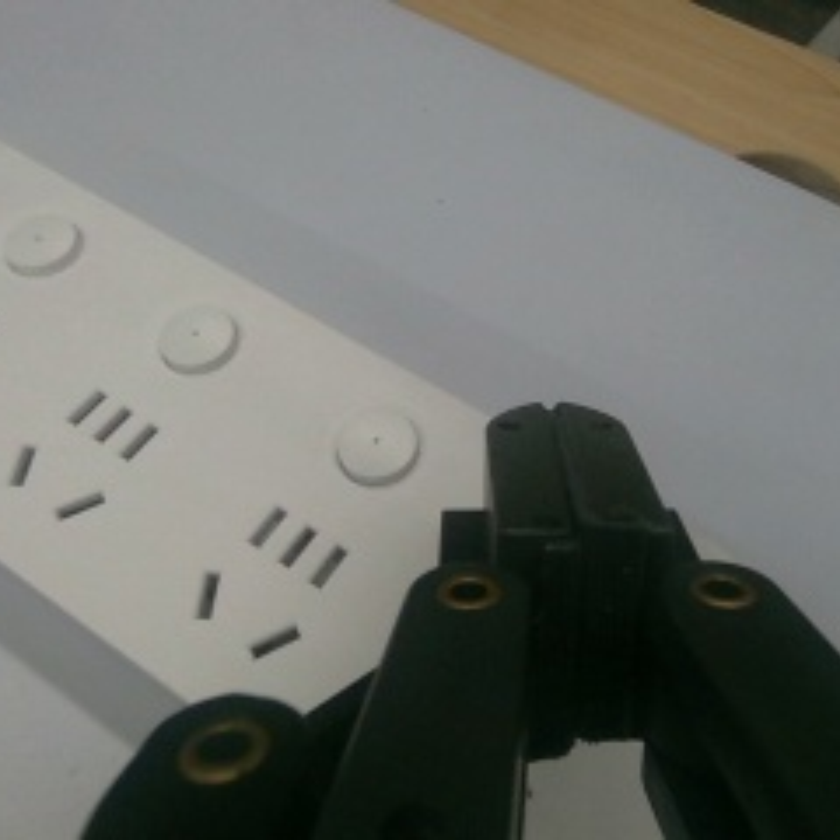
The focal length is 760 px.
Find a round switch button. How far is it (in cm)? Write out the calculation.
Location: (43, 239)
Opposite edges: (5, 245), (82, 245)
Size in pixels = 82 - 5 = 77 px
Physical size ≈ 1.5 cm
Depth = focal length * physical size / size in pixels = 760 * 1.5 / 77 = 14.8 cm
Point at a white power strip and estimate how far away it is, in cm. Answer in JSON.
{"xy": [204, 467], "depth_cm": 13.0}
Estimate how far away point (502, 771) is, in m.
0.051
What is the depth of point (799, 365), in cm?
18.6
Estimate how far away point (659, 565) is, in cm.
7.4
